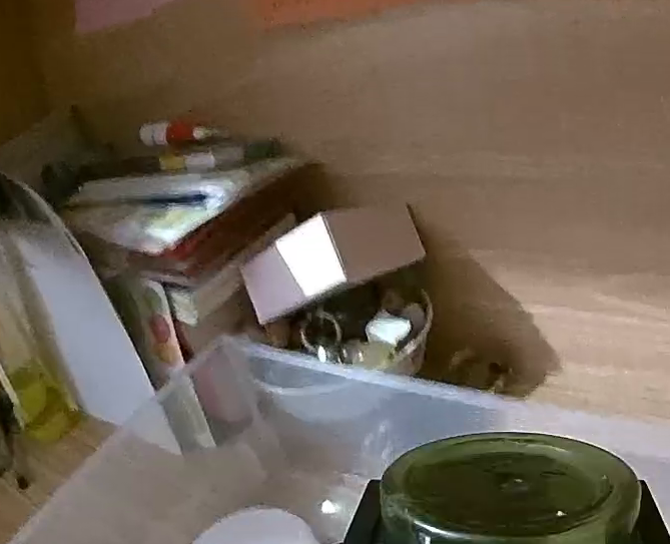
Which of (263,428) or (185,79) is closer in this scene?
(263,428)

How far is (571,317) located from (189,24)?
11.77 inches

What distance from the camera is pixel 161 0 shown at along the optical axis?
37.8 centimetres

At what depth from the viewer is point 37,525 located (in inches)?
8.90

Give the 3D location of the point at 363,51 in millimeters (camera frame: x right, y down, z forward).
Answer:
(10, -117, 317)

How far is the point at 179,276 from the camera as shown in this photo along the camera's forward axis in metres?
0.314

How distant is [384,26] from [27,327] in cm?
30.7

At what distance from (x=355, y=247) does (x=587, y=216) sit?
0.380 feet

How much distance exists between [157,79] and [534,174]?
0.272 metres

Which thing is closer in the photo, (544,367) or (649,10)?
(649,10)

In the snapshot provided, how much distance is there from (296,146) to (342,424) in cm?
17.0

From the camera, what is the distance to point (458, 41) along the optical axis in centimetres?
28.4

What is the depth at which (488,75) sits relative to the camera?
28.3 cm

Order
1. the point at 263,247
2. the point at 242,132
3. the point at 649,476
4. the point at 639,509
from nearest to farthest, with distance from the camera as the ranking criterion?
the point at 639,509 < the point at 649,476 < the point at 263,247 < the point at 242,132

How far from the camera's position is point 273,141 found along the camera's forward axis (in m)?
0.379

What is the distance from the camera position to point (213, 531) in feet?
0.839

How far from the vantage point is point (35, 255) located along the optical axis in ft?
1.210

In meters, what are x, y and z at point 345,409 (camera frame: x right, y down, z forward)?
(0.004, 0.063, 0.283)

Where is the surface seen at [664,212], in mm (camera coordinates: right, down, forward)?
(152, -31, 261)

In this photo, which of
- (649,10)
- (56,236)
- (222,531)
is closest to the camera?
(649,10)

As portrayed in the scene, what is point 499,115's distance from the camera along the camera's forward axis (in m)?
0.290

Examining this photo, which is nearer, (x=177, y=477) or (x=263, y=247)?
(x=177, y=477)

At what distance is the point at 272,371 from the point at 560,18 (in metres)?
0.214
